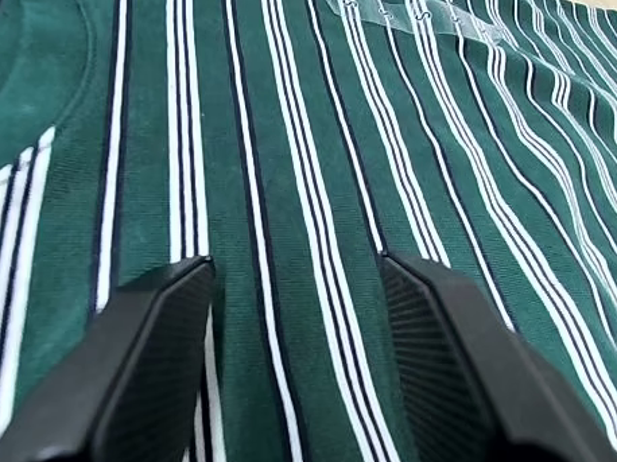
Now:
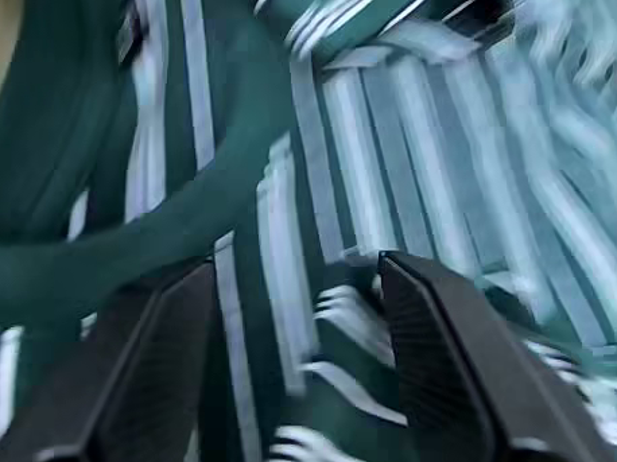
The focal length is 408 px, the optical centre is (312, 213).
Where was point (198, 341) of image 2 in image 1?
on the gripper
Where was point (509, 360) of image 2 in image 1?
on the gripper
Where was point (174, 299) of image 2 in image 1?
on the gripper
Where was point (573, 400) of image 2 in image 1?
on the gripper
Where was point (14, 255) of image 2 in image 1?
out of view
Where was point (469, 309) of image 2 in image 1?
on the gripper
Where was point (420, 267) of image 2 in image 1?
on the gripper
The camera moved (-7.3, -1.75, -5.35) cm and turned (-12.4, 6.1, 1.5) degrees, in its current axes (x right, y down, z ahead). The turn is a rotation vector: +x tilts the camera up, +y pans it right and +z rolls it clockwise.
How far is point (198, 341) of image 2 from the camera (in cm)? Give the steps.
In image 1: it moves with the camera, so can't triangulate
Estimated depth ≈ 8.8 cm
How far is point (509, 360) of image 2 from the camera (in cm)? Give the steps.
In image 1: it moves with the camera, so can't triangulate
Estimated depth ≈ 6.0 cm
